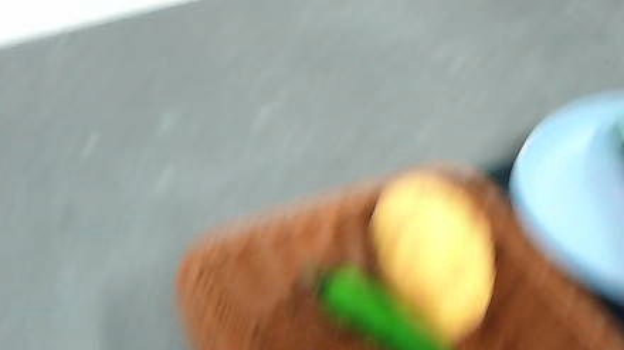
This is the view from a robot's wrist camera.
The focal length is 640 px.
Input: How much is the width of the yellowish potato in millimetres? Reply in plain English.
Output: Around 92 millimetres, I'd say.
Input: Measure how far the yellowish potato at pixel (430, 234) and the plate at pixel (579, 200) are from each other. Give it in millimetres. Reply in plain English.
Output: My estimate is 154 millimetres.
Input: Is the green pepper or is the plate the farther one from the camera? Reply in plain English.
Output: The plate is further.
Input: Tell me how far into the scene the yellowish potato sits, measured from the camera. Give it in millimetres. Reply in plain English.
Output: 349 millimetres from the camera.
